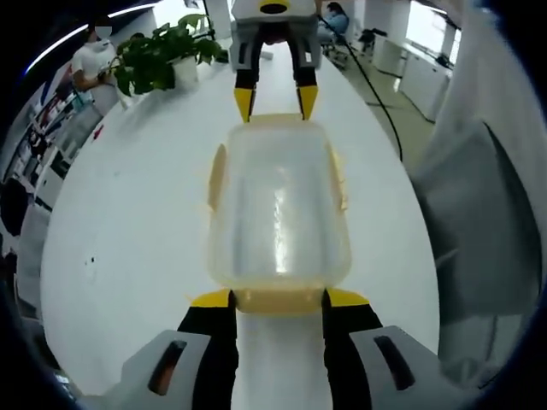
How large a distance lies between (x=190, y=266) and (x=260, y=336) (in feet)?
0.393

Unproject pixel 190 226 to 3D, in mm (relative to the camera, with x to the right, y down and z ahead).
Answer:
(-121, 29, 228)

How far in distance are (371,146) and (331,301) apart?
0.944ft

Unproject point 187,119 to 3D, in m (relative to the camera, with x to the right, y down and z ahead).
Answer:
(-0.215, -0.206, 0.358)

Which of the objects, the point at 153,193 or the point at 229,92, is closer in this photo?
the point at 153,193

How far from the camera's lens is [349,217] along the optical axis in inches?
8.79

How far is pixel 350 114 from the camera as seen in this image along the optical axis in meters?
0.331

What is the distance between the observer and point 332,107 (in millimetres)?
343

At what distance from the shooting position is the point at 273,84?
16.01 inches

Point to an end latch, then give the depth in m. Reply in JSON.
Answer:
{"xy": [278, 301], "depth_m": 0.111}

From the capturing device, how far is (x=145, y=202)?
0.831 ft

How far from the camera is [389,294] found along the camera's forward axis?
172 mm

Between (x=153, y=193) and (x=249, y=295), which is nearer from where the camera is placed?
(x=249, y=295)

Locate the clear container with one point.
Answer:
[278,213]

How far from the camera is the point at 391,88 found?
1979 millimetres

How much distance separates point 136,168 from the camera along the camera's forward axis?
0.296m

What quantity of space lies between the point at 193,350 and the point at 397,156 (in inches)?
14.41

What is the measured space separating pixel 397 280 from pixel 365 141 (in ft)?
0.786

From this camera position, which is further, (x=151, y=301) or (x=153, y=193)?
(x=153, y=193)
